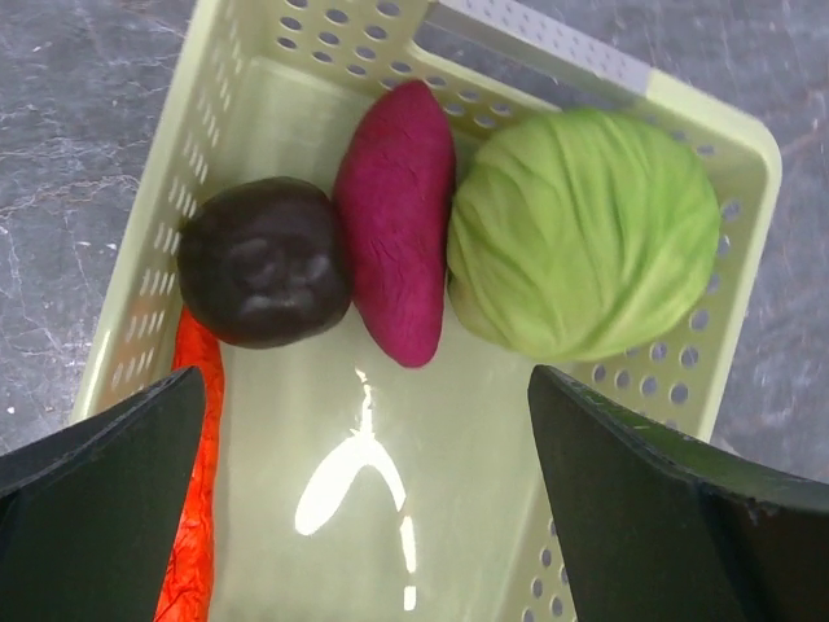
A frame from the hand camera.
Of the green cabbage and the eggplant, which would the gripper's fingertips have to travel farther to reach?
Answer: green cabbage
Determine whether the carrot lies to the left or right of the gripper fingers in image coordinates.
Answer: left
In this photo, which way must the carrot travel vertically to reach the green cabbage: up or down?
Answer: up
